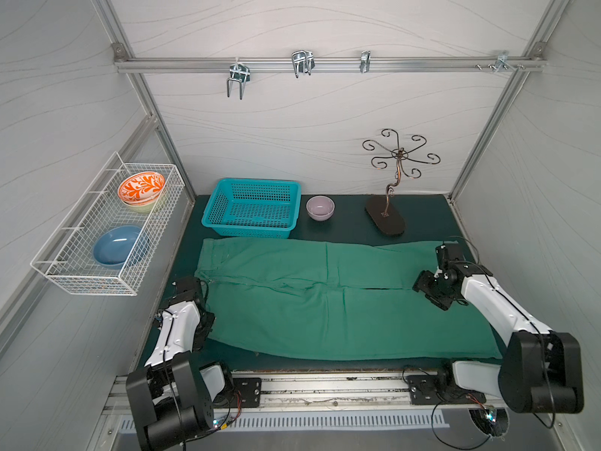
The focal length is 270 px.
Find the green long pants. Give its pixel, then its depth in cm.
(282, 298), 91.7 cm
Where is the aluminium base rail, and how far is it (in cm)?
(270, 393), 76.0 cm
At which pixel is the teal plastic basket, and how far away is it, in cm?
(236, 207), 119.1 cm
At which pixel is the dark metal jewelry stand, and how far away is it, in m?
(379, 208), 1.152 m
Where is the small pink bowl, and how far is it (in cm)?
(318, 207), 114.5 cm
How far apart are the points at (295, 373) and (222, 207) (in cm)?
68.9
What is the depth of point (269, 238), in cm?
106.6
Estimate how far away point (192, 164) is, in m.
1.13
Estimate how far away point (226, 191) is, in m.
1.17
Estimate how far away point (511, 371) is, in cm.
44.8
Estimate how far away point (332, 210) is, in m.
1.10
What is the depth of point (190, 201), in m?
1.24
